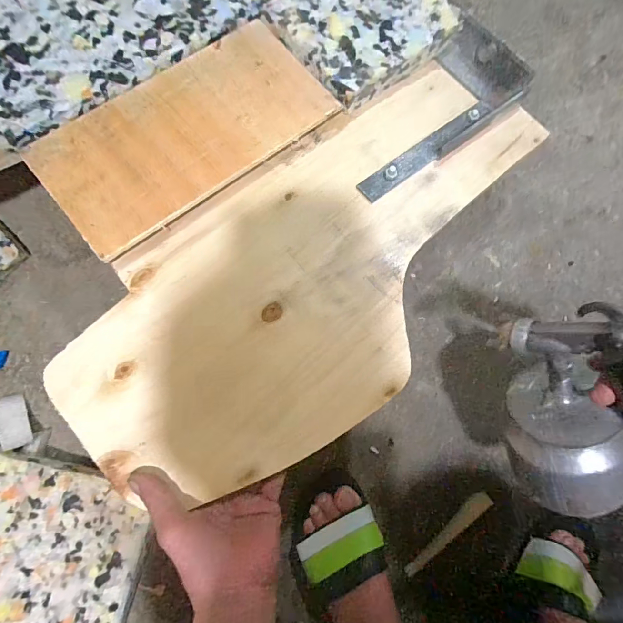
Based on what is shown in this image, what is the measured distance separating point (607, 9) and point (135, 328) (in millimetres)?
778

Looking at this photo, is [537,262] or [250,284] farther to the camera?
[537,262]

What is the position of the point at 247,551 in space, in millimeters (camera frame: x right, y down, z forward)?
(-48, 182, 290)

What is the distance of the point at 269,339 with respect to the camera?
0.360m

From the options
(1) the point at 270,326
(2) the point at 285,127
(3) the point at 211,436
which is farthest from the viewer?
(2) the point at 285,127

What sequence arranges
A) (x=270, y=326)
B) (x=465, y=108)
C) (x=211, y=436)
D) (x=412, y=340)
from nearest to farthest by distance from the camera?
(x=211, y=436) < (x=270, y=326) < (x=465, y=108) < (x=412, y=340)

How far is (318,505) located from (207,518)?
8.86 inches

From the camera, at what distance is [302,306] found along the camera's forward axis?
1.218 ft

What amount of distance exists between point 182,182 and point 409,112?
0.910 ft

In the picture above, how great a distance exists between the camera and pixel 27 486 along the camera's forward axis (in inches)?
17.65

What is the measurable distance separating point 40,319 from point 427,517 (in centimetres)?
58.3

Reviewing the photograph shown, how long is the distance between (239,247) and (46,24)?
315mm

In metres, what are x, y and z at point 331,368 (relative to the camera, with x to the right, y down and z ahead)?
(0.019, 0.054, 0.360)

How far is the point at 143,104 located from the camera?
1.287ft

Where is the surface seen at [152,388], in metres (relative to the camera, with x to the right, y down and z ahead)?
(-0.140, 0.068, 0.336)

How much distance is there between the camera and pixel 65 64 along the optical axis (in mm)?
387

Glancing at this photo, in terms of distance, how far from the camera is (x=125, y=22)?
411 mm

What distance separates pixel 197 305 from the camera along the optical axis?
359mm

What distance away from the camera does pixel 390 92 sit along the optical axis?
0.456 m

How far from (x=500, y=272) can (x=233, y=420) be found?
414 millimetres

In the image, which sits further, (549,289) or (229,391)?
(549,289)

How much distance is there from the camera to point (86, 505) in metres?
0.457
